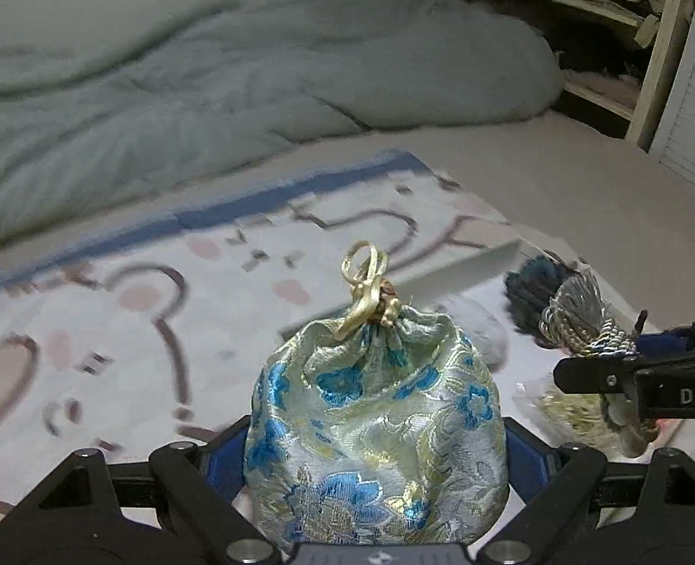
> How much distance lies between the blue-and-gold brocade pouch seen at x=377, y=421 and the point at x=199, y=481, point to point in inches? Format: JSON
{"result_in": 2.2}
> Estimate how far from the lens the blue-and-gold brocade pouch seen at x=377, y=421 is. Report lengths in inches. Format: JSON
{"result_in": 4.7}
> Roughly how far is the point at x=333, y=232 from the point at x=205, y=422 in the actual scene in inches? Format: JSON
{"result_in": 11.6}
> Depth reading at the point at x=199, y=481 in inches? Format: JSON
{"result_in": 3.2}
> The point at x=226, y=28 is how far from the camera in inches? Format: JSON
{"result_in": 34.3}
